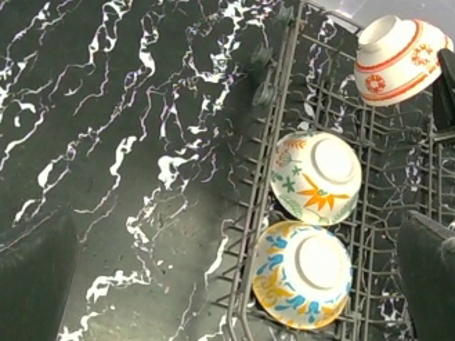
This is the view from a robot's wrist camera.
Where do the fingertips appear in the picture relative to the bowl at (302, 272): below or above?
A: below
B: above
B
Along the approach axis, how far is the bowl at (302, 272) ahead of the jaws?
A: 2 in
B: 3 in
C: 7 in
C
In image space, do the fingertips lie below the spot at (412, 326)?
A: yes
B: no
B
